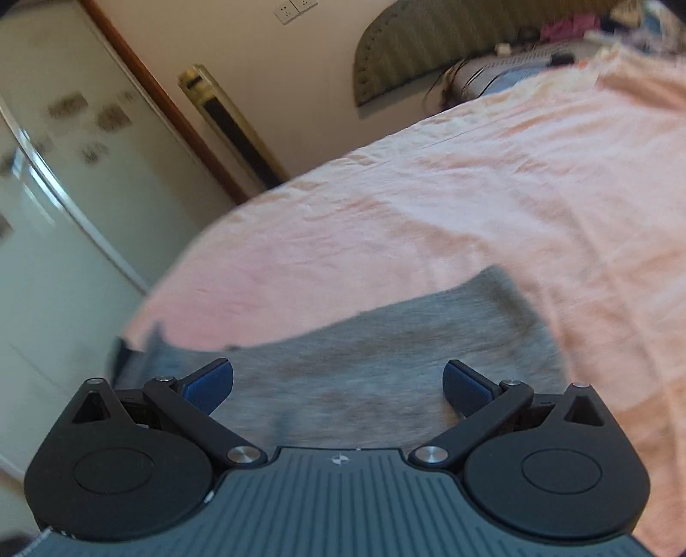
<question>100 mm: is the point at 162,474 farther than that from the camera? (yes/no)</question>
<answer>no</answer>
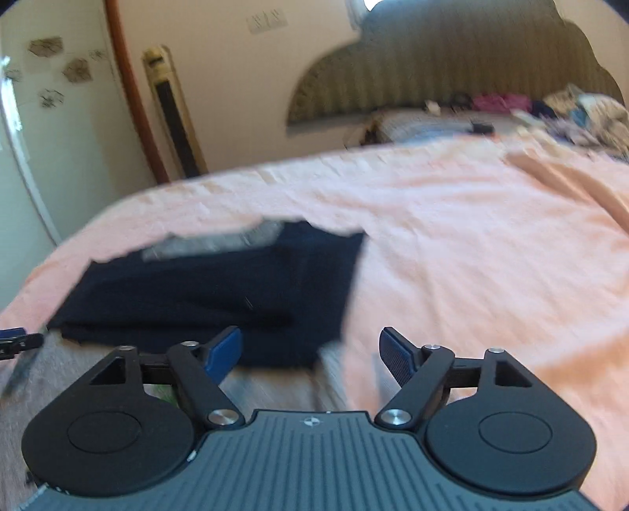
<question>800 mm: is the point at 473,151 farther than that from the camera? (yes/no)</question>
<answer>no</answer>
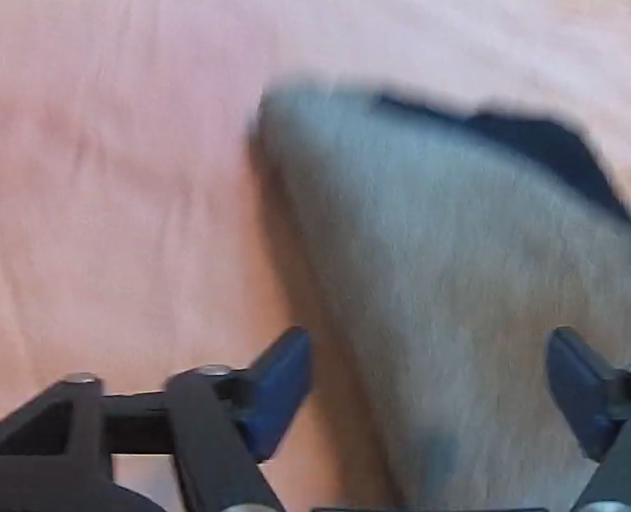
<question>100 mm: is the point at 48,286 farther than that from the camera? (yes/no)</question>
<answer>yes</answer>
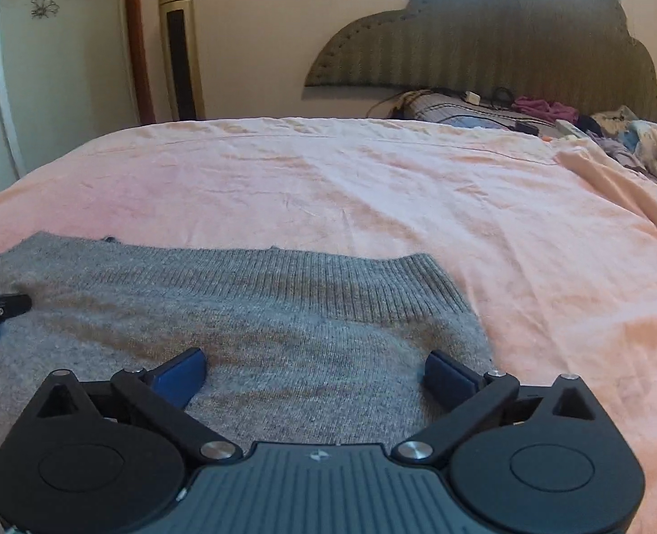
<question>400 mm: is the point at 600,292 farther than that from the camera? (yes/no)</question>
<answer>no</answer>
